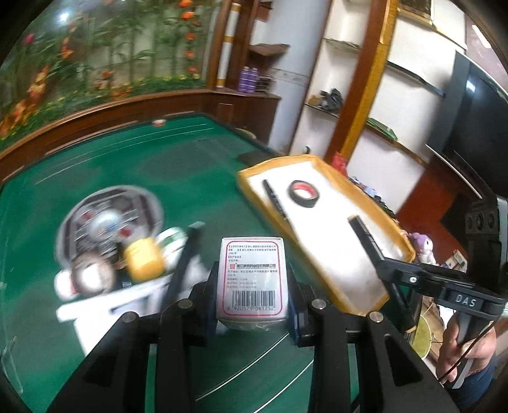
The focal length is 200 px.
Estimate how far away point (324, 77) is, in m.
1.012
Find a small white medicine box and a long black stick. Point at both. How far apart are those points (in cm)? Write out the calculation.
Small white medicine box: at (252, 280), depth: about 9.0 cm
Long black stick: at (184, 264), depth: about 17.5 cm
Offset across the image: about 6.7 cm
Depth offset = 17.5 - 9.0 = 8.5 cm
Straight-line distance = sqrt(offset across the image^2 + depth offset^2) = sqrt(6.7^2 + 8.5^2) = 10.8 cm
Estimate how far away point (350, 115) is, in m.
1.004
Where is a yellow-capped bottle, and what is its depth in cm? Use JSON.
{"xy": [144, 262], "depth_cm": 17.2}
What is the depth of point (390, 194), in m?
1.074
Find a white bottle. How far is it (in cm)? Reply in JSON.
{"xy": [171, 238], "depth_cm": 20.4}
